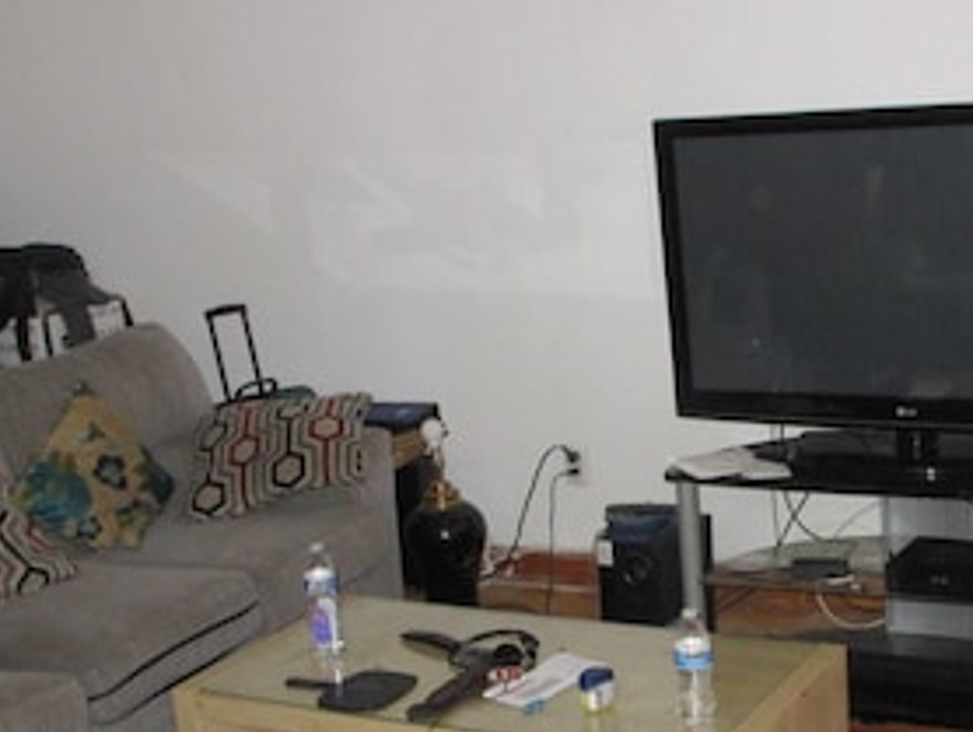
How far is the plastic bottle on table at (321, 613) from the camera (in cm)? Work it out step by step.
Edges: (316, 542), (331, 684)
True span ≈ 28.7 cm
Span in the image = √((331 − 316)² + (684 − 542)²) = 143 px
Focal length ≈ 1650 px
Distance from the camera = focal length × true span ÷ span in the image = 1650 × 28.7 ÷ 143 = 331.2 cm
